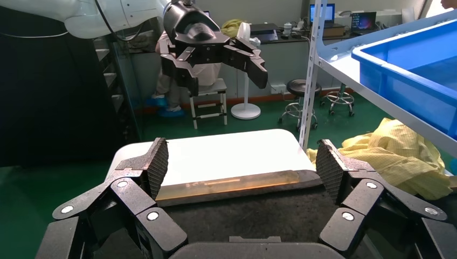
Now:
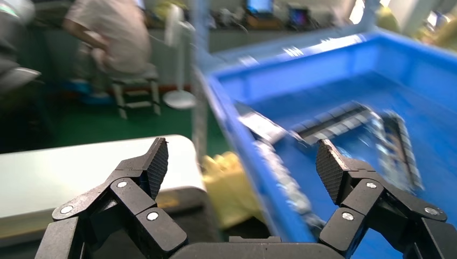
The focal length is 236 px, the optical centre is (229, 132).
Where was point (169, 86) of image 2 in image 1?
[234, 100]
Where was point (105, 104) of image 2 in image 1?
[178, 116]
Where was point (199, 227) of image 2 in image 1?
[327, 202]
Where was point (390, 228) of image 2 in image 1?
on the gripper
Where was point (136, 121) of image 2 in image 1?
[207, 131]
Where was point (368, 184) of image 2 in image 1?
on the gripper
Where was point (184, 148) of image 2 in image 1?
[287, 139]
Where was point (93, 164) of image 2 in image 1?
[212, 150]
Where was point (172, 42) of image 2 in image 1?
hidden
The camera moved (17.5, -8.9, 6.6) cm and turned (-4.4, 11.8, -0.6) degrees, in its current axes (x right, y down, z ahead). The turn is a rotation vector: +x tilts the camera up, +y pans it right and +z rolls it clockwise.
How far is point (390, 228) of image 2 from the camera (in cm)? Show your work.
Match in image 1: it moves with the camera, so can't triangulate
Estimated depth ≈ 9.4 cm
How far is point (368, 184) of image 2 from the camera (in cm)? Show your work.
Match in image 1: it moves with the camera, so can't triangulate
Estimated depth ≈ 10.1 cm
